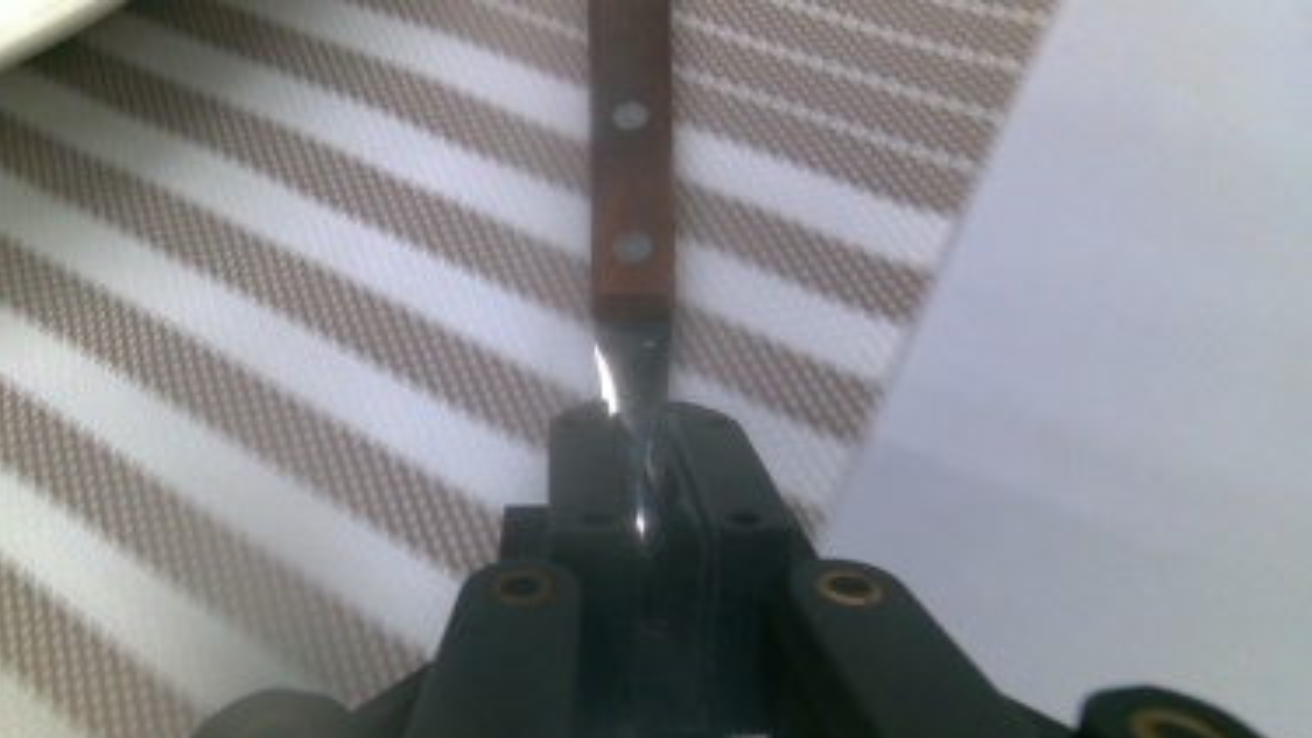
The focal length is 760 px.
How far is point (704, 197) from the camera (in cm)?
13.3
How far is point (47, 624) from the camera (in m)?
0.115
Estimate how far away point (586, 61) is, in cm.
14.8
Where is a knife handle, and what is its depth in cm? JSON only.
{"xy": [635, 274], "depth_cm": 11.6}
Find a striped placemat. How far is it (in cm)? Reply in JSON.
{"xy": [211, 327], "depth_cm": 13.3}
